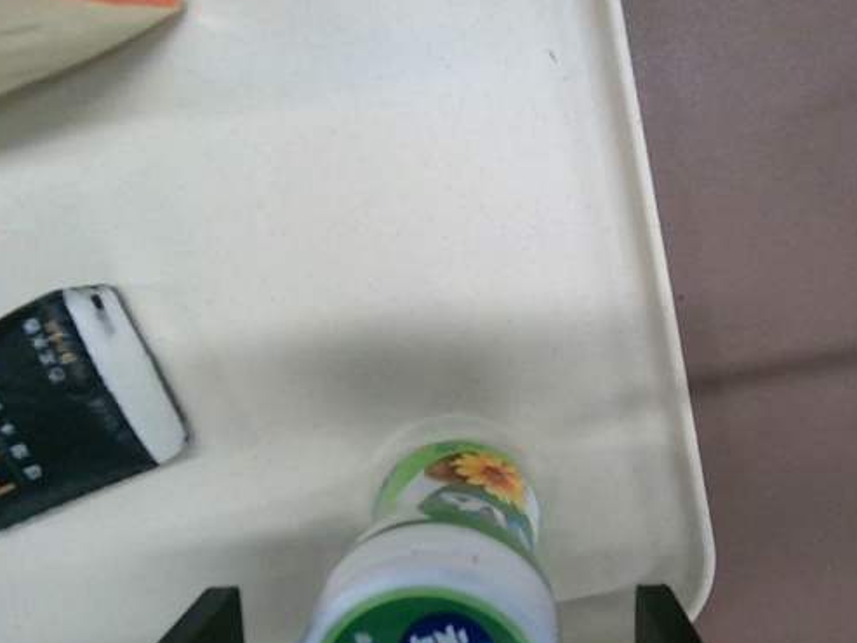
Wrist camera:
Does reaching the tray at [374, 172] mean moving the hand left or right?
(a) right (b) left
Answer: (b)
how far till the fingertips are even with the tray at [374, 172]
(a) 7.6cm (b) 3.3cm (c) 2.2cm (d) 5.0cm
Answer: (d)
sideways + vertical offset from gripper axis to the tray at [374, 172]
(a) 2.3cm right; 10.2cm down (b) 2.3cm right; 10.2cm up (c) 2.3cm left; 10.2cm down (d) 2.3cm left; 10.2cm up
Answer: (d)
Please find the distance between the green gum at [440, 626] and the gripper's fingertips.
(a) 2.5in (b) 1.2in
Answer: (b)
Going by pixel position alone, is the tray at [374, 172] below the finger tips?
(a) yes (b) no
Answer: (b)
